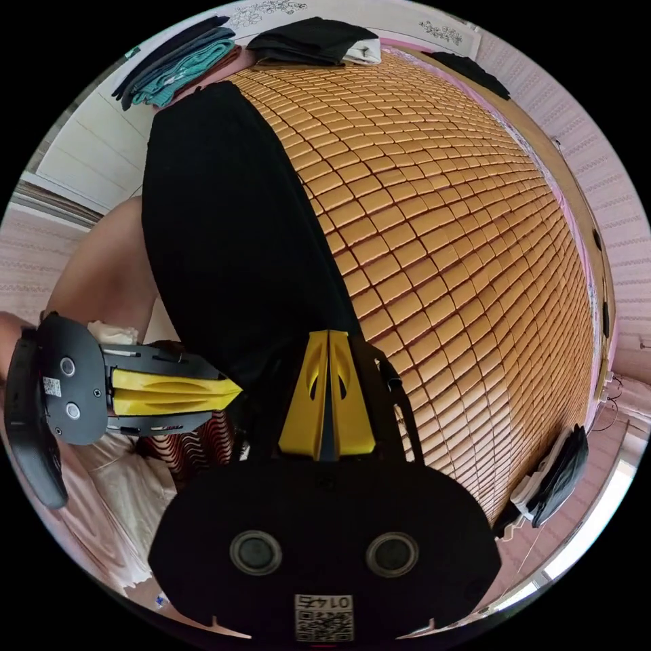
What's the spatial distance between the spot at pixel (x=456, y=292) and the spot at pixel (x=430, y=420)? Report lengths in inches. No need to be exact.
7 inches.
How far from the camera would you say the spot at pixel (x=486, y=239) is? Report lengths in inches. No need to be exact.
8 inches.
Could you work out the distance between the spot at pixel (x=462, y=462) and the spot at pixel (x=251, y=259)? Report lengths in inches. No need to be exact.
16 inches.
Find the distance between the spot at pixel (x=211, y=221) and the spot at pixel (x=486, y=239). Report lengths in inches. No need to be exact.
15 inches.
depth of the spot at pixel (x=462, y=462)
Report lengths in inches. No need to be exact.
9 inches.
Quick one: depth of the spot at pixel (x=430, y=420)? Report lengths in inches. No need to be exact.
8 inches.
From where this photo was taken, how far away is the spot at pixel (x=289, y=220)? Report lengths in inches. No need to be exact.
7 inches.
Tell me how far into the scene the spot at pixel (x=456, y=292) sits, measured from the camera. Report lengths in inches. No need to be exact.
8 inches.
